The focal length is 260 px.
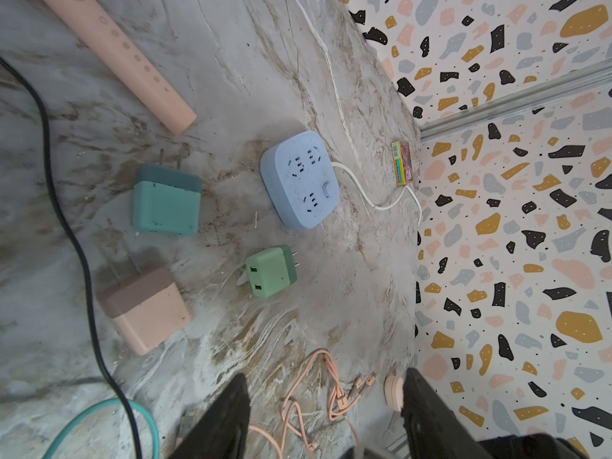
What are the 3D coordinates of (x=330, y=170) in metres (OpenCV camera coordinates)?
(0.033, -0.072, 0.340)

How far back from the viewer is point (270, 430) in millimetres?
274

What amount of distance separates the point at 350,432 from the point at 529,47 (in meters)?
0.756

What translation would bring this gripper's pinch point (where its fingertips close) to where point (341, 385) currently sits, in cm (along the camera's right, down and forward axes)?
(4.6, 16.0, 27.4)

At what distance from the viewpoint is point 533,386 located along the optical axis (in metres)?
0.488

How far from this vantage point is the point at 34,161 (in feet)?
0.555

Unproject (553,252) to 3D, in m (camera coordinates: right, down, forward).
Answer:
(0.535, 0.047, 0.520)

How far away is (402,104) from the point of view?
0.621 metres

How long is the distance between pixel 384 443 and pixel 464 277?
1.289 feet

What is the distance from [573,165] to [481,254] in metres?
0.257

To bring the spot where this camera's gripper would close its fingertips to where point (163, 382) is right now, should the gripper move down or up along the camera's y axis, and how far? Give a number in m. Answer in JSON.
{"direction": "down", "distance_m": 0.059}

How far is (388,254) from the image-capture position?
513 mm

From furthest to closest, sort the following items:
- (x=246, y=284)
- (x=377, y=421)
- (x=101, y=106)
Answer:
1. (x=377, y=421)
2. (x=246, y=284)
3. (x=101, y=106)

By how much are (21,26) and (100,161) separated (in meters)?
0.078

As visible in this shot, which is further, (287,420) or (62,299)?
(287,420)

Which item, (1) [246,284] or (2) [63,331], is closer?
(2) [63,331]

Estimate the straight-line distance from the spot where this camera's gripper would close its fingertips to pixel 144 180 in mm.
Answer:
175

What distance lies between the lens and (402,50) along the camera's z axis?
0.555 m

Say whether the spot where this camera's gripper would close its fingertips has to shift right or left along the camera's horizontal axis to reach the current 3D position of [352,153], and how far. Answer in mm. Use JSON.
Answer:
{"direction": "right", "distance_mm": 73}

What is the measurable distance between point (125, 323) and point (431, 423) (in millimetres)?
185

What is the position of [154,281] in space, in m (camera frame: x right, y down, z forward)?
(-0.106, 0.035, 0.188)

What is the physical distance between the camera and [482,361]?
1.801ft

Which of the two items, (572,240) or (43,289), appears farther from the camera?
(572,240)

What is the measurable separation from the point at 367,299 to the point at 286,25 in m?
0.395

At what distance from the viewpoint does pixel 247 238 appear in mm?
273

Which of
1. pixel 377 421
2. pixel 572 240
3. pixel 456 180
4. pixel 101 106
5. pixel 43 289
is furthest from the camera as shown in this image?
pixel 456 180

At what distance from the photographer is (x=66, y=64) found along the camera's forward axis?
185 mm
